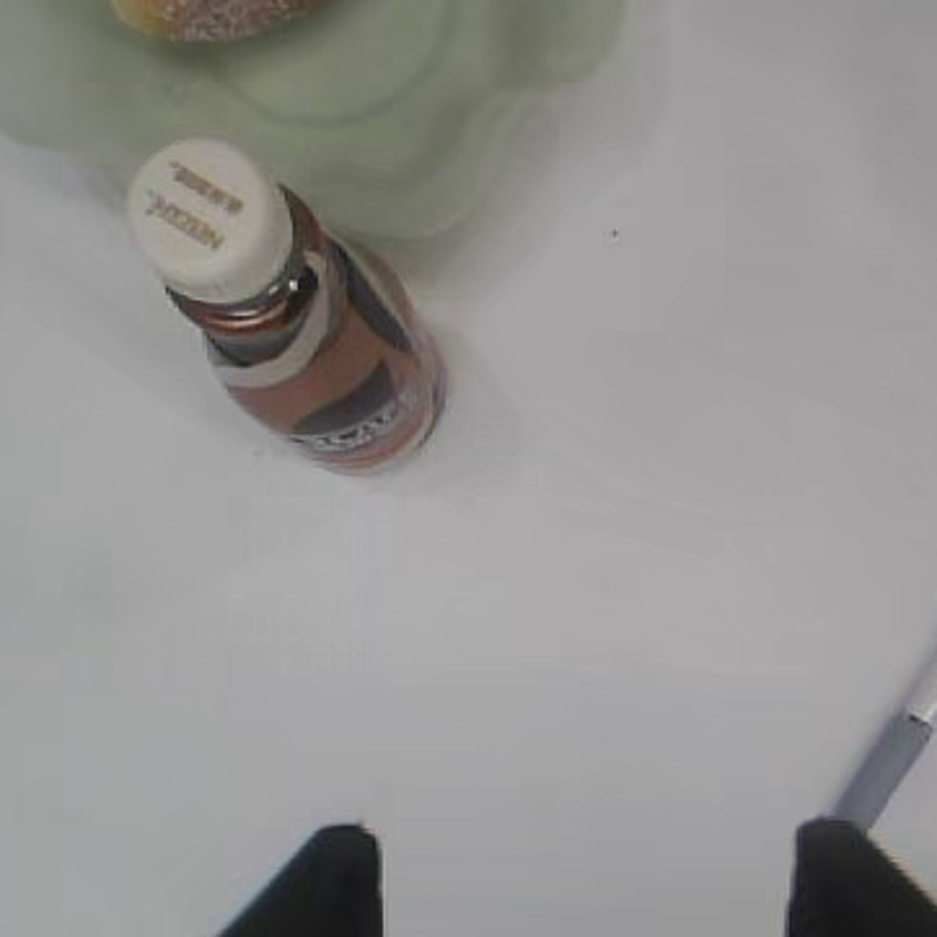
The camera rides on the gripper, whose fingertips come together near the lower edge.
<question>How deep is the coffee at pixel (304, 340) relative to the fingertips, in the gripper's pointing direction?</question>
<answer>21.1cm in the pointing direction.</answer>
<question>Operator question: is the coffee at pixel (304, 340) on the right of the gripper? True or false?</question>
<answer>False</answer>
